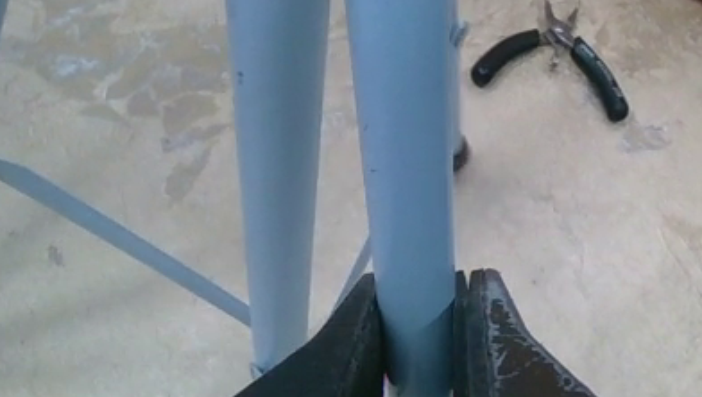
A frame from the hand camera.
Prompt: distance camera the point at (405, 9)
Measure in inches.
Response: Approx. 3.6in.

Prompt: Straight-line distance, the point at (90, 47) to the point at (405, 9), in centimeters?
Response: Approx. 35.6cm.

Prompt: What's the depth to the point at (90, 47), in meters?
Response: Approx. 0.415m.

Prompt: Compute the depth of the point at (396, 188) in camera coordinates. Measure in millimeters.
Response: Approx. 107mm.

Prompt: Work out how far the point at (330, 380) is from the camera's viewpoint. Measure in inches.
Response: Approx. 3.8in.

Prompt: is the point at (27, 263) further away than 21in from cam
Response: No.

